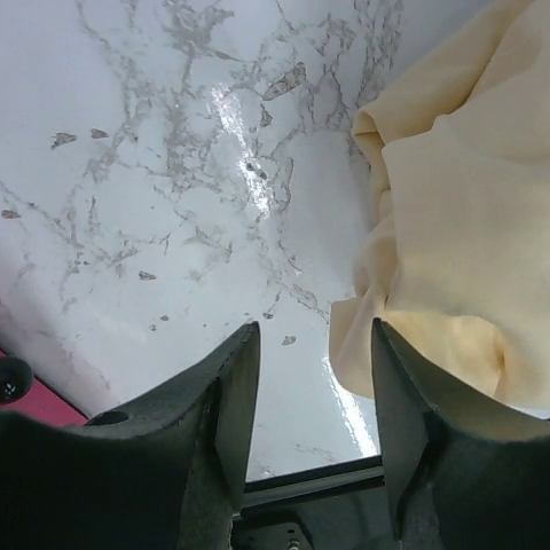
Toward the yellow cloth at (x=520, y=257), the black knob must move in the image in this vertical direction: up.
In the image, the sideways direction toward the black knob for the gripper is left.
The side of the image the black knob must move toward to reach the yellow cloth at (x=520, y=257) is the right.
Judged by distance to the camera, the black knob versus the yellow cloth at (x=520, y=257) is farther.
